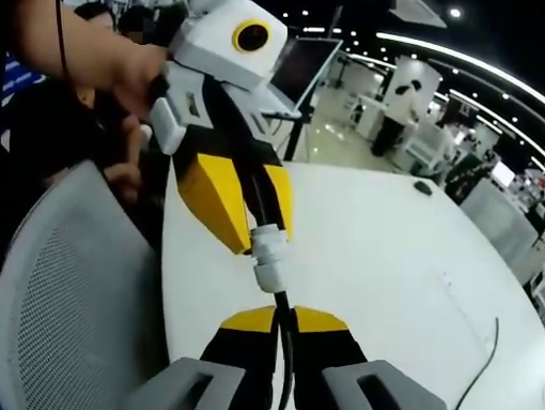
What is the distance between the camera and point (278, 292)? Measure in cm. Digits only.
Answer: 10.7
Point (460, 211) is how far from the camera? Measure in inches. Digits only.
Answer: 31.7
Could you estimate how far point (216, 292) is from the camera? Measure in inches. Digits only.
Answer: 11.7
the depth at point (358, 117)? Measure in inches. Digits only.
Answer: 156.4
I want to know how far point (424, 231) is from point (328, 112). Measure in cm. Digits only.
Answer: 458.8
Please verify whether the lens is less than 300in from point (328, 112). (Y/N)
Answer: Y
